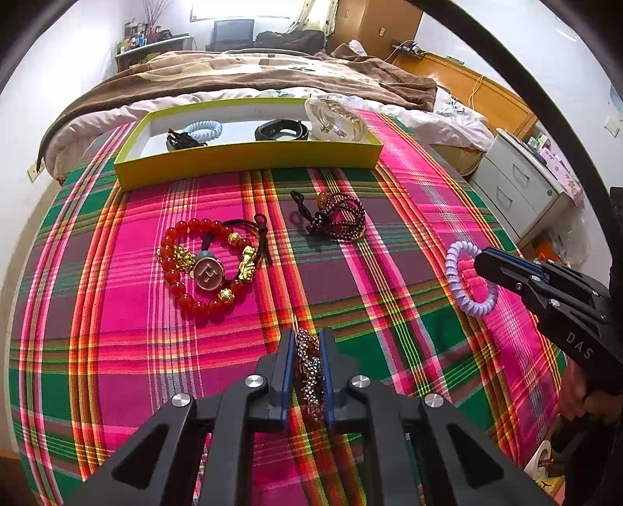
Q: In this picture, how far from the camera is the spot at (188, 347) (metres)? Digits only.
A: 0.119
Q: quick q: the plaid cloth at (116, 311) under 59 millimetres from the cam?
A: No
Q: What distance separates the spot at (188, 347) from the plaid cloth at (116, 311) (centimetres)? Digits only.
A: 6.0
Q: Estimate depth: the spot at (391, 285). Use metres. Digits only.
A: 0.167
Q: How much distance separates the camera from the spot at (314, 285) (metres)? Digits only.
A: 0.156
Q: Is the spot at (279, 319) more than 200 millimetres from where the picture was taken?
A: No
